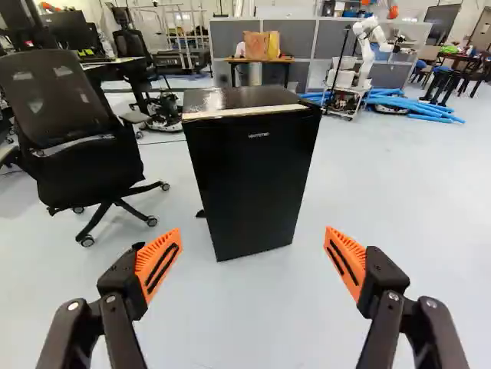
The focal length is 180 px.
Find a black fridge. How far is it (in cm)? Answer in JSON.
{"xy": [253, 181], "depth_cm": 71.7}
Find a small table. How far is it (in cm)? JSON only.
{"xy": [261, 60], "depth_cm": 250.5}
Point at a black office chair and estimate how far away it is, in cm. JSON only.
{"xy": [77, 127], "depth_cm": 90.6}
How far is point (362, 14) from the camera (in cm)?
272.4
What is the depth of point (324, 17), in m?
2.542
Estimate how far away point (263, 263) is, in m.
1.028
